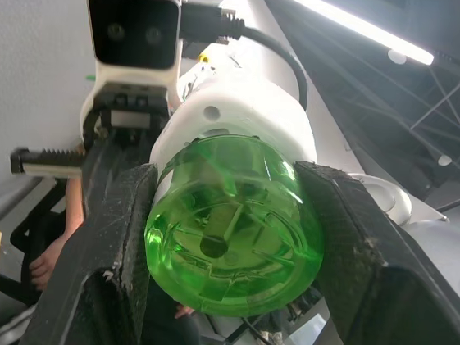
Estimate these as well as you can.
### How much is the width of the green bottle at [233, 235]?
4.1 centimeters

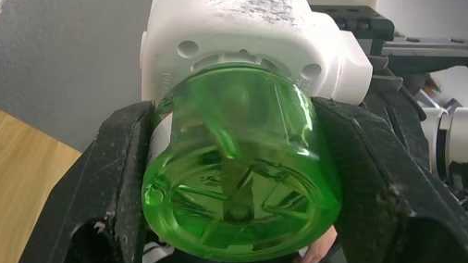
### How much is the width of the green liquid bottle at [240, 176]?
4.0 centimeters

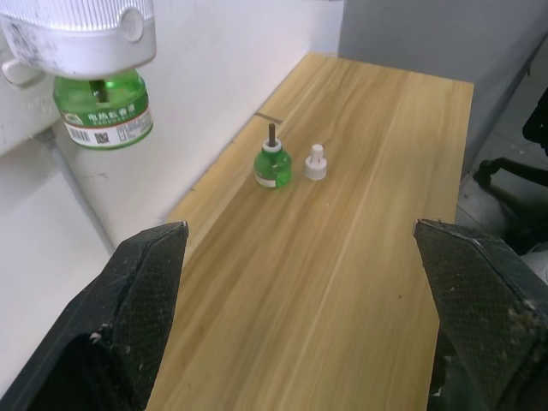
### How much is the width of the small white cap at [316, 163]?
2.5 centimeters

